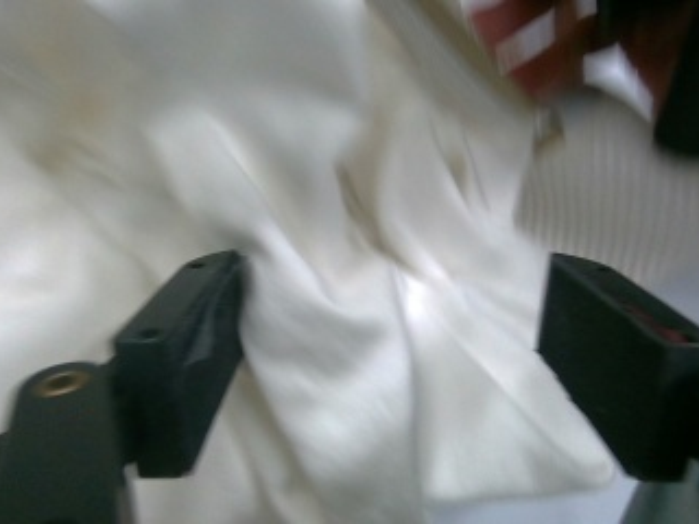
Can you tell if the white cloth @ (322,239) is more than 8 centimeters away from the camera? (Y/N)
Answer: Y
